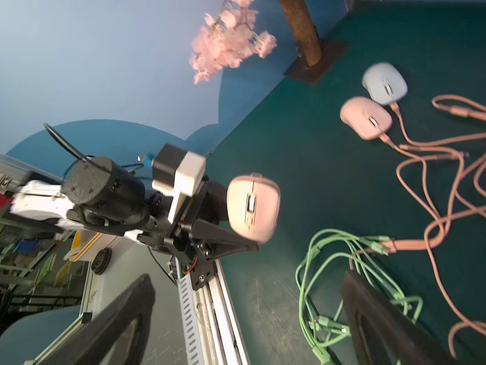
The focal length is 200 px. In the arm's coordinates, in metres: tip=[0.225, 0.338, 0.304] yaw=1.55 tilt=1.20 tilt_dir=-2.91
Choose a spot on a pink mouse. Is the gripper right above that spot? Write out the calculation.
Pink mouse: pixel (253, 207)
Where the gripper would land: (357, 326)
Error right in the picture ≈ -0.033 m
Error up in the picture ≈ 0.082 m
Picture right, in the arm's axes = (cos(yaw), sin(yaw)) = (cos(1.55), sin(1.55)) = (0.021, 1.000)
Picture up, in the arm's axes = (-sin(yaw), cos(yaw)) = (-1.000, 0.021)
Move = error right * picture right + error up * picture up = -0.033 * (0.021, 1.000) + 0.082 * (-1.000, 0.021) = (-0.083, -0.031) m
Goal = tip + move = (0.225, 0.338) + (-0.083, -0.031) = (0.142, 0.307) m
Length of the move = sqrt((-0.083)^2 + (-0.031)^2) = 0.089 m
Lined up (within 0.02 m)? 0.089 >= 0.02, so no
